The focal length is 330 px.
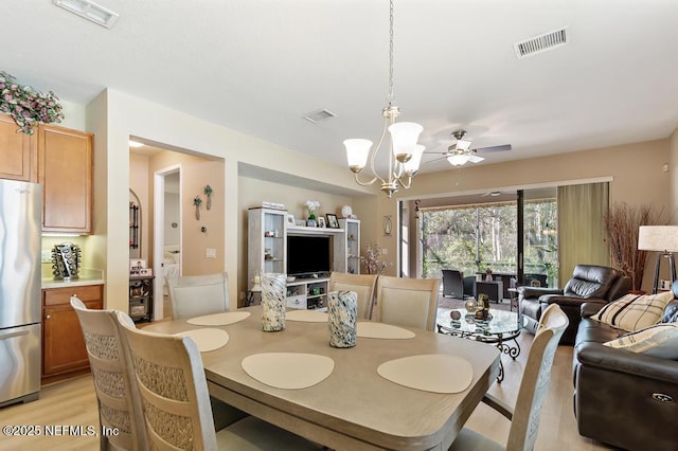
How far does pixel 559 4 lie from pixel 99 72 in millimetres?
3486

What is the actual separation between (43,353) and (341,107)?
357 centimetres

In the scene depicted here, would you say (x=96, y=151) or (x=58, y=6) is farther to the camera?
(x=96, y=151)

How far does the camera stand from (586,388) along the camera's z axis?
208 centimetres

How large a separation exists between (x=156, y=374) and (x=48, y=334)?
9.03 feet

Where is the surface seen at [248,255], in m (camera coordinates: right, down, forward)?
(-1.41, 0.47, 5.10)

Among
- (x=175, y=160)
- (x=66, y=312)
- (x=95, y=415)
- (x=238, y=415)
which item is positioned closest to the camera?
(x=238, y=415)

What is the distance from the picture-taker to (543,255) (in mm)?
6109

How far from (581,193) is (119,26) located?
645cm

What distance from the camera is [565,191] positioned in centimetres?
562

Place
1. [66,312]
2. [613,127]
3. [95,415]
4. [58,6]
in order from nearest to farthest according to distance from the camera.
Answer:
[58,6]
[95,415]
[66,312]
[613,127]

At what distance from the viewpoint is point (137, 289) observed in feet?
16.2

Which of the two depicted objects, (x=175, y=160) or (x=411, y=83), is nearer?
(x=411, y=83)

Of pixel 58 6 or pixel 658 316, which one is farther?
pixel 658 316

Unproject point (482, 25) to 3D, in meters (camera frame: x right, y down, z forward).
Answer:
(0.96, -1.33, 2.18)

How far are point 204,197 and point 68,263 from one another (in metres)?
1.73

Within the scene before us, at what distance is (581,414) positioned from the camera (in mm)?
2113

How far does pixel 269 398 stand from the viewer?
43.6 inches

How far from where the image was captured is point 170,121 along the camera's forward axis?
3578 millimetres

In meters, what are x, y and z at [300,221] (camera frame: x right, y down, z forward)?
(-0.71, -0.07, 6.04)

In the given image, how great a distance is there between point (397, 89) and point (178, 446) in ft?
9.91

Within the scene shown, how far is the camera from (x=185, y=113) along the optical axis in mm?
3717

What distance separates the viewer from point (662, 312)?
2.77 m
